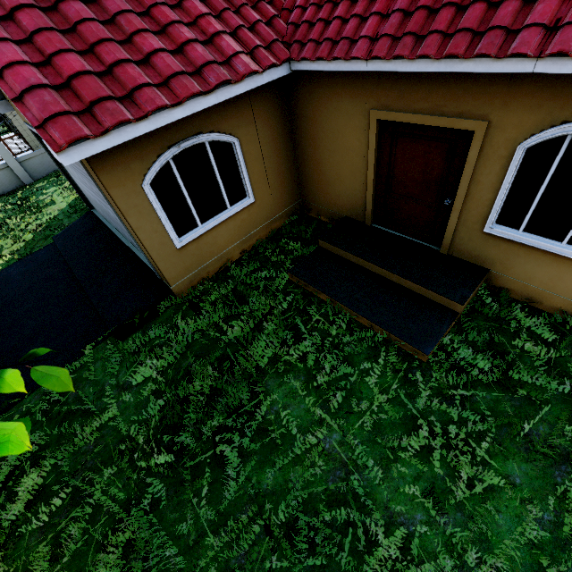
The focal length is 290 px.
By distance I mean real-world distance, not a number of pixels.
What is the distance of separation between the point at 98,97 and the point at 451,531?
20.9 feet

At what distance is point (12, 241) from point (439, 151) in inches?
488

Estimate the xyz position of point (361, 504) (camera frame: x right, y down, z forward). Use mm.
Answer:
(898, 2598, 3400)

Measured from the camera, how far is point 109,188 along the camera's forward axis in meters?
4.34

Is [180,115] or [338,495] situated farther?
[180,115]

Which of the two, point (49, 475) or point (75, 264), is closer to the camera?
point (49, 475)

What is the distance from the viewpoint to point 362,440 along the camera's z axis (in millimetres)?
3807

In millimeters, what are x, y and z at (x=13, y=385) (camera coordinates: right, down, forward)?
(-801, 293, 842)

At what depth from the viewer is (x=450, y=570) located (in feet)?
9.53

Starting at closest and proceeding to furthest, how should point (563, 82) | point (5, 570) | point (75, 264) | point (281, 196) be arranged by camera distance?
1. point (563, 82)
2. point (5, 570)
3. point (281, 196)
4. point (75, 264)

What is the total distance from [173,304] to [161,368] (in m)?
1.51

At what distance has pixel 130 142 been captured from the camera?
427 centimetres

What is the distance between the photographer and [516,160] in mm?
3695

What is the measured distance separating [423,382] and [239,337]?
2994 mm

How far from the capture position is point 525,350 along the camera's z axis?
13.9 ft

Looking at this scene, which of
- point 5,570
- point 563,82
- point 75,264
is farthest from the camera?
point 75,264

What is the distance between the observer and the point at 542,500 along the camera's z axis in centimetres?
311

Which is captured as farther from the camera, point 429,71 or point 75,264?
point 75,264

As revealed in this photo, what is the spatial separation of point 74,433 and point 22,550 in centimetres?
138

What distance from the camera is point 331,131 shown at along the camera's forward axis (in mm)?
5508

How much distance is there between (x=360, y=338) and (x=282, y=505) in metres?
2.59

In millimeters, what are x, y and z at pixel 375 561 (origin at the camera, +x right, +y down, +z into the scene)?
(914, 2806, 2910)

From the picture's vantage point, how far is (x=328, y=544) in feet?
10.7
